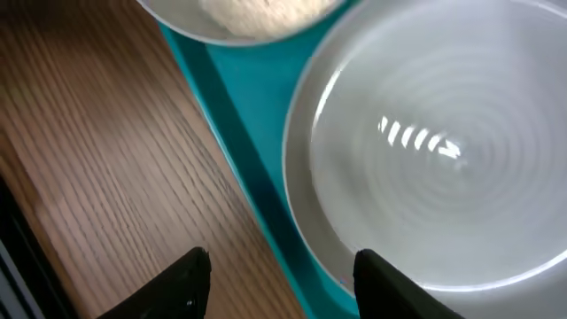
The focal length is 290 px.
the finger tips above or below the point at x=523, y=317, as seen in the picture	above
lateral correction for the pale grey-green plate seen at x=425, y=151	right
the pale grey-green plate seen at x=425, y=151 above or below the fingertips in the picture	above
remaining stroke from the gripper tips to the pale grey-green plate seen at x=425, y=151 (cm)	7.3
